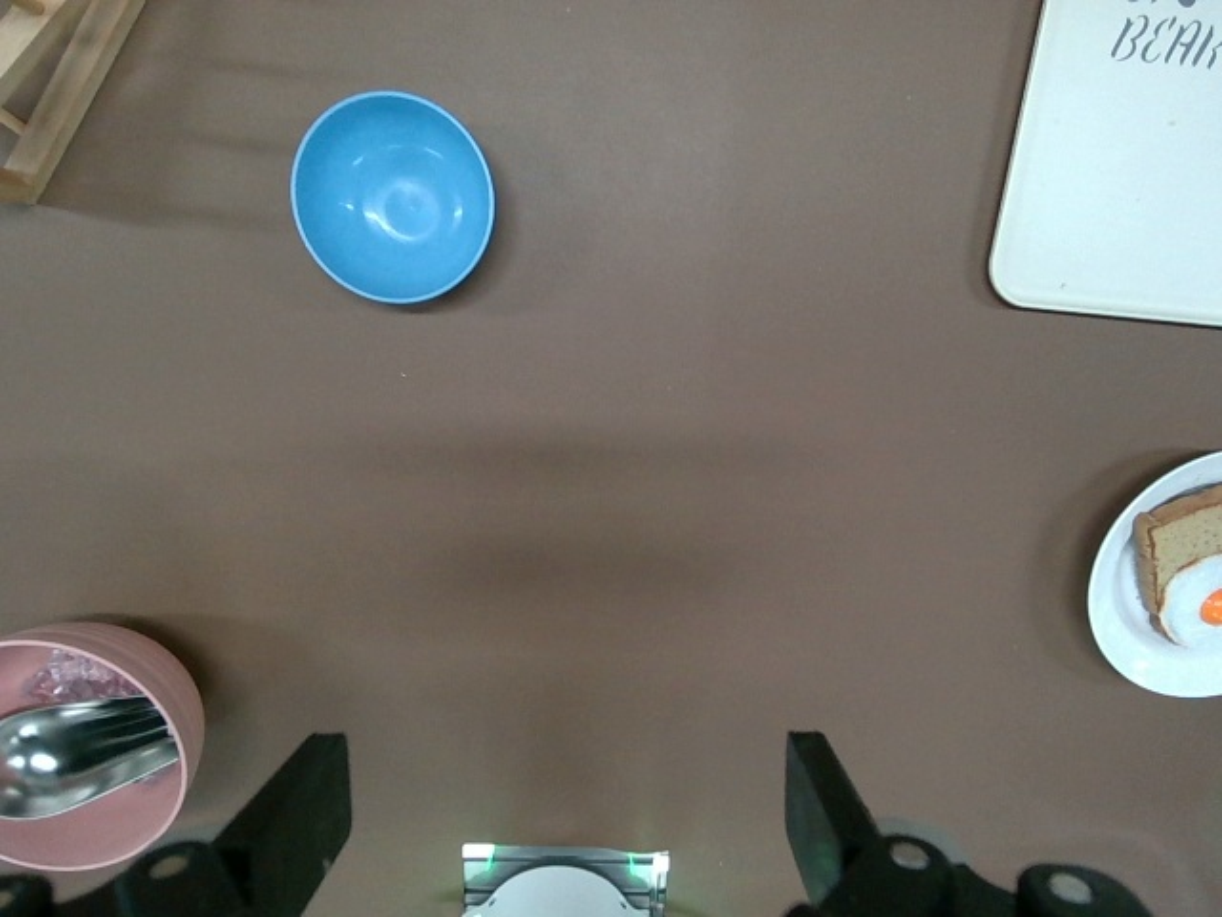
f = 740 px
**Question:** What is the depth value of the round white plate near (1156, 663)?
**Answer:** Approx. 638 millimeters

**Question:** Not the length, the width: how wide is the blue bowl near (392, 180)?
**Answer:** Approx. 133 millimeters

**Question:** From the camera, how far is the pink bowl near (104, 831)?
**Answer:** Approx. 588 millimeters

